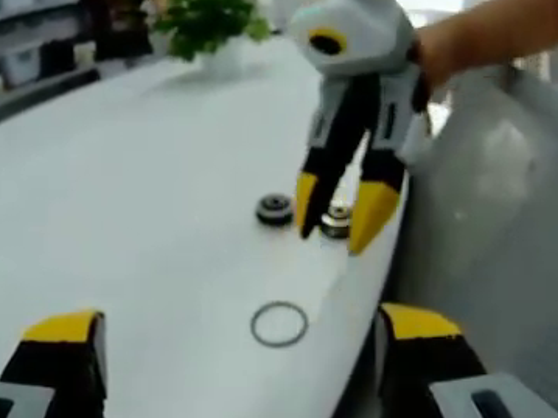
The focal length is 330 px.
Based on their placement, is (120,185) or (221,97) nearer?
(120,185)

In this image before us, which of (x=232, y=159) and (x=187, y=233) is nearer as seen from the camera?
(x=187, y=233)

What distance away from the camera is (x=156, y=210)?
1.286 feet

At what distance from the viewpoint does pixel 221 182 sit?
44.4cm

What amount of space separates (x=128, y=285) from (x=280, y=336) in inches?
6.01

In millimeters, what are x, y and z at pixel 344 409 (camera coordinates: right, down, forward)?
(52, 148, 208)

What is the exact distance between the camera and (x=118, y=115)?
0.725m

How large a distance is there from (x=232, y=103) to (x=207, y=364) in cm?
63.5

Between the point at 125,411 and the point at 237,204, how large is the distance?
26.9 cm

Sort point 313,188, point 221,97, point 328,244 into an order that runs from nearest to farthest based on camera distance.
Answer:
point 313,188 → point 328,244 → point 221,97

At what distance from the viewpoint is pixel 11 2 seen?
124.3cm

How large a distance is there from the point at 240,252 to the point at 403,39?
9.54 inches

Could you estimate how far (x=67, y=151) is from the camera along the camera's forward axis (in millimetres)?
562

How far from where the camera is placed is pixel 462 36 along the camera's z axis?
232 mm

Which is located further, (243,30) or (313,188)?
(243,30)

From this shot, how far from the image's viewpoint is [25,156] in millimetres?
553

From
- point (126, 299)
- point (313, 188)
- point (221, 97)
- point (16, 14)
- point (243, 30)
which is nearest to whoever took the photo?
point (313, 188)

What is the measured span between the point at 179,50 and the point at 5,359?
3.101ft

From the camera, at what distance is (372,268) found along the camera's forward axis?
1.005 feet

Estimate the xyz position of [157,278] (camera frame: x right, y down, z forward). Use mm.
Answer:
(-114, 70, 299)

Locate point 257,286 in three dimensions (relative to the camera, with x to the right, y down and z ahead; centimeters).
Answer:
(-1.8, 7.0, 29.4)

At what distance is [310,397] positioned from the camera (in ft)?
0.674

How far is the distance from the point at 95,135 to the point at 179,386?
1.947ft
